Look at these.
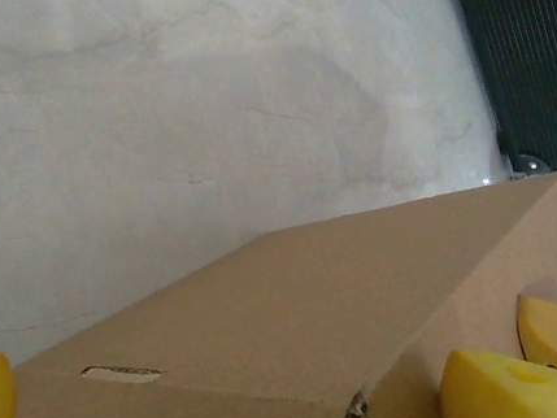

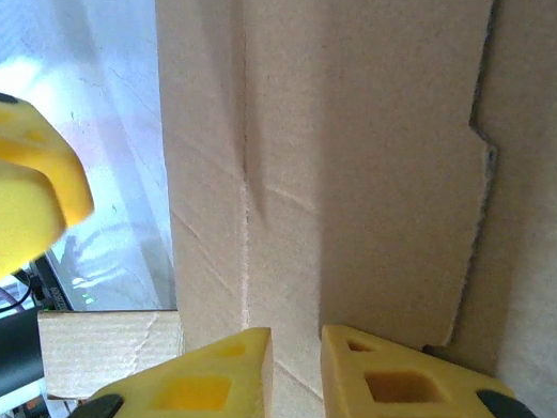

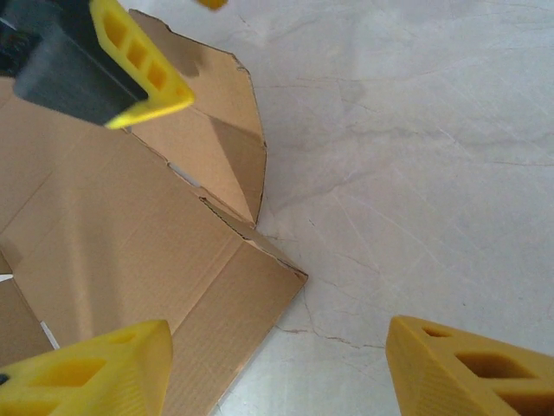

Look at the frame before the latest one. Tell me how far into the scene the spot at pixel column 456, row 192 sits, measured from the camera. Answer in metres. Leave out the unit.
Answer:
0.066
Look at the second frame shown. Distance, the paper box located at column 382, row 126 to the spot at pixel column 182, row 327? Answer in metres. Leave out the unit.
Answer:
0.124
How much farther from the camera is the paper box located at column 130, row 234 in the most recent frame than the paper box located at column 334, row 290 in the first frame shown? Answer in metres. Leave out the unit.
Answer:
0.104
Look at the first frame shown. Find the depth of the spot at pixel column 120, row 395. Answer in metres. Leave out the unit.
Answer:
0.108
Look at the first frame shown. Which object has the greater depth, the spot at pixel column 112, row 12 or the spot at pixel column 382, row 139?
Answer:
spot at pixel column 382, row 139
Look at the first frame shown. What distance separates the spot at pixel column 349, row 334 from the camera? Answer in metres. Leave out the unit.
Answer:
0.107
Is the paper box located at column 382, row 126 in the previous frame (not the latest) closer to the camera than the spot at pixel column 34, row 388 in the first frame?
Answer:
Yes.
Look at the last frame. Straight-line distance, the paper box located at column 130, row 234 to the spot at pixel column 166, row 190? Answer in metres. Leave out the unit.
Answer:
0.041
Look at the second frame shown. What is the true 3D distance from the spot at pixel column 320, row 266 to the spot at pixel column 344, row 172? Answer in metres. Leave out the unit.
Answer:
0.023
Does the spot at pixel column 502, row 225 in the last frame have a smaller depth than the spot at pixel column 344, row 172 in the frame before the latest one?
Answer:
No.
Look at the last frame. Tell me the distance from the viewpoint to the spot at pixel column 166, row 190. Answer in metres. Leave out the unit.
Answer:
0.248
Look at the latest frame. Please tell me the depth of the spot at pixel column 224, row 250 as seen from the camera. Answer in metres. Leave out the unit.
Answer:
0.212
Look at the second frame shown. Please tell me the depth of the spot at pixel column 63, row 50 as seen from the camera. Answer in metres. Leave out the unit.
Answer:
0.206
